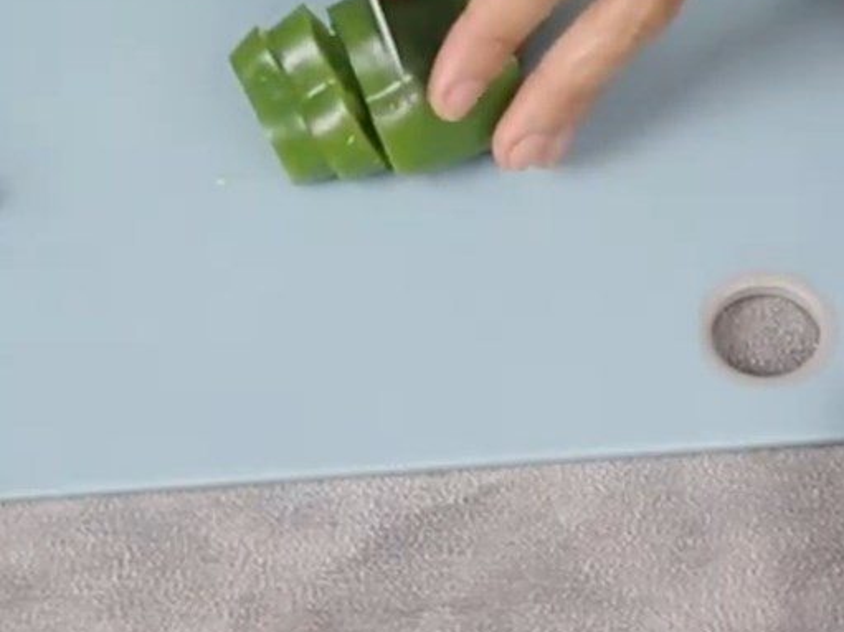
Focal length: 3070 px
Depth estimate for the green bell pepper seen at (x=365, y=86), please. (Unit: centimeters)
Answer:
95.6 cm
